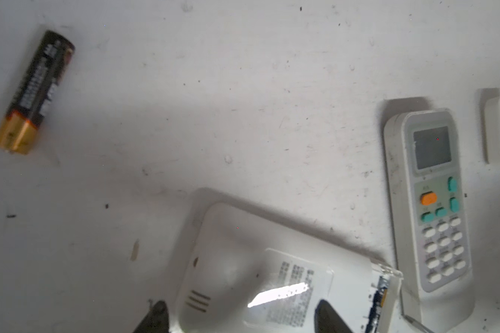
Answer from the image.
### Suppose each object is pasted where the other one was. Is the white remote now to the left or right of the battery @ (16, 134)?
left

### Which would be less likely to stick out past the edges of a small coaster if placed on it, the white remote or the battery @ (16, 134)?
the battery

### If a second camera were placed far out along the first camera's view direction, facing back at it, which object would it see as closer, the battery @ (16, 134) or the white remote?
the white remote

### If an ultrasonic sensor beside the lens pinged both, which echo would return first: the white remote or the battery @ (16, 134)?
the battery

### Looking from the camera, where would a wedge on the battery @ (16, 134) stop it from drifting sideways into the white remote, right or left?
right

### Which one could be packed into the other's tight-fitting case, the battery @ (16, 134) or the white remote?
the battery

